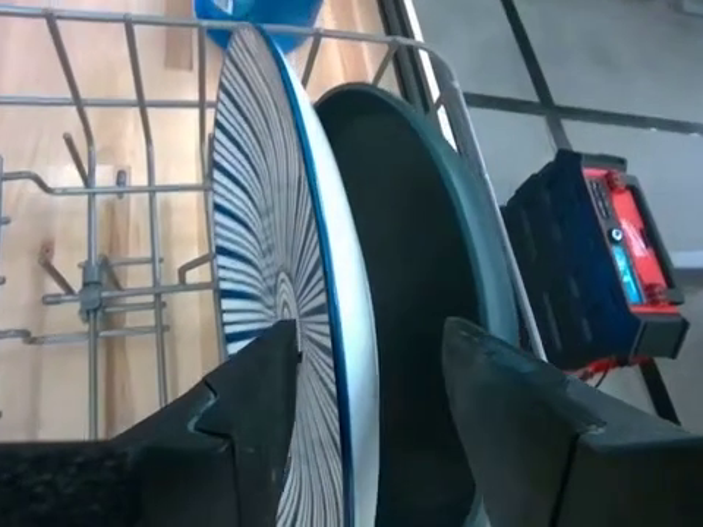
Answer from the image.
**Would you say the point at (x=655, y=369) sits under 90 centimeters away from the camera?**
no

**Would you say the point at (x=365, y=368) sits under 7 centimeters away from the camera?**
no

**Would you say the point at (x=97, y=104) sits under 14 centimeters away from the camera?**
no

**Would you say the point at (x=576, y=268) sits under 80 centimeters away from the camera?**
no

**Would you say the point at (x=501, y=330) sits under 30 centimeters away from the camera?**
yes

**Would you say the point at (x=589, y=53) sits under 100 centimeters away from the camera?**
no

